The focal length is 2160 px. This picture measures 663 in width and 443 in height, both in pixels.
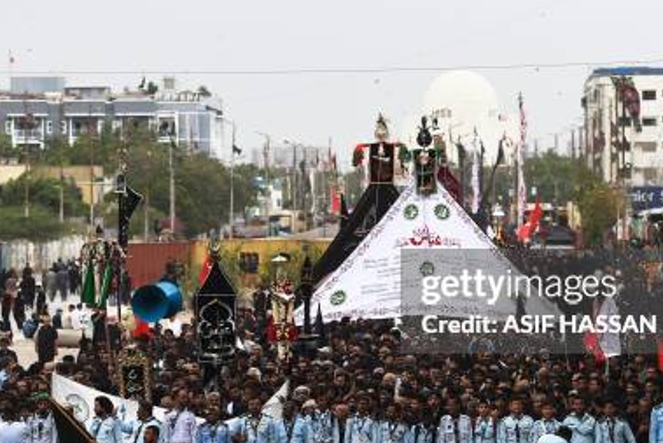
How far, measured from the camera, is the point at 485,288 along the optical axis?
92.3 ft

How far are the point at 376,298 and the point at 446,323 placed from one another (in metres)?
6.63

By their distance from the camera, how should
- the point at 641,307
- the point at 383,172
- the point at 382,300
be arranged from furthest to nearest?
the point at 383,172 → the point at 382,300 → the point at 641,307

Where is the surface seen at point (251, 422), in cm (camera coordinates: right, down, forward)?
(-85, 211, 2269)

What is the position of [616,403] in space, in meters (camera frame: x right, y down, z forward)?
(3.00, 1.91, 22.75)

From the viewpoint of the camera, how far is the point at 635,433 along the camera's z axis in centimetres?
2266

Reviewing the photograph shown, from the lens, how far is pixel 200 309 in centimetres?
2499

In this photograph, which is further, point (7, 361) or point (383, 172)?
point (383, 172)

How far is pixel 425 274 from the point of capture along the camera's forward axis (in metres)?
31.1

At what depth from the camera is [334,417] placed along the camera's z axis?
74.7 ft

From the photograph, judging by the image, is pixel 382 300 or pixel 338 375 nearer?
pixel 338 375

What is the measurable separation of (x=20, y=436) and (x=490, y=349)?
8.62 metres

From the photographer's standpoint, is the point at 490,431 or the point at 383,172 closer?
the point at 490,431

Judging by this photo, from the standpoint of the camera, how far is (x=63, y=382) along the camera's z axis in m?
22.8

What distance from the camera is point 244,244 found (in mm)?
66745

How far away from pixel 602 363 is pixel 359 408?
477cm

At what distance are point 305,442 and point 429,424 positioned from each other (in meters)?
1.31

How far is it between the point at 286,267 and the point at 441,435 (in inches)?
1447

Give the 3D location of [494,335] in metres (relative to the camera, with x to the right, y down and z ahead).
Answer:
(2.03, 1.42, 27.00)

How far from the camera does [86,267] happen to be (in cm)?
2954

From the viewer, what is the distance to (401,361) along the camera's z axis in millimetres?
28224

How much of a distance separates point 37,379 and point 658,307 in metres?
7.95

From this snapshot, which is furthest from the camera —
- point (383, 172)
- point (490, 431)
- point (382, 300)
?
point (383, 172)
